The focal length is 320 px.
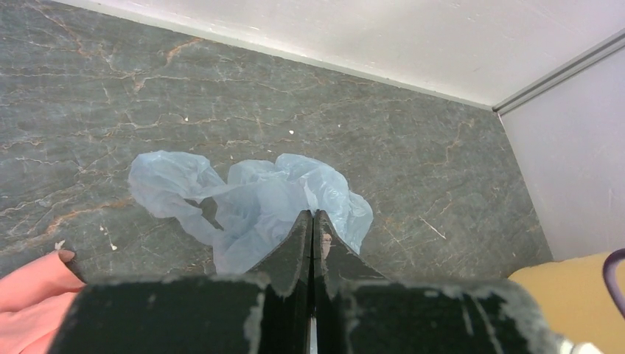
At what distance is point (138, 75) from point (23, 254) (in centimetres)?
24.8

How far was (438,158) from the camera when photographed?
0.67 metres

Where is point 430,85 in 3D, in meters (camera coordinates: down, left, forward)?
(-0.214, -0.264, 0.740)

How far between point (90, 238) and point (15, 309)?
0.264ft

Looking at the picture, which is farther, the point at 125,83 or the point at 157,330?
the point at 125,83

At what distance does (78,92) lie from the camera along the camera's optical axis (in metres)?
0.38

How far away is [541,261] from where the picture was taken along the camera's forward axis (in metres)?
0.70

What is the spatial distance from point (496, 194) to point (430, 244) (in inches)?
10.49

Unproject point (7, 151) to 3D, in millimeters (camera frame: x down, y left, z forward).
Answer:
(-28, 324, 330)

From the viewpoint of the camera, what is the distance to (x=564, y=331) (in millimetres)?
478

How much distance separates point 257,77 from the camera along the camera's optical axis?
0.52 metres

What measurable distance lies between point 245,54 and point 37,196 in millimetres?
344

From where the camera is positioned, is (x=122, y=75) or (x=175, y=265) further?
(x=122, y=75)

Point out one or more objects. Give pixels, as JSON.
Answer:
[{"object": "bag", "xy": [250, 195]}]

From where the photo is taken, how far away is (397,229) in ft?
1.77

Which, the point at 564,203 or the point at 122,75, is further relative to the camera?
the point at 564,203

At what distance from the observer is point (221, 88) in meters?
0.48

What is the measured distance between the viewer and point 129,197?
1.205 ft
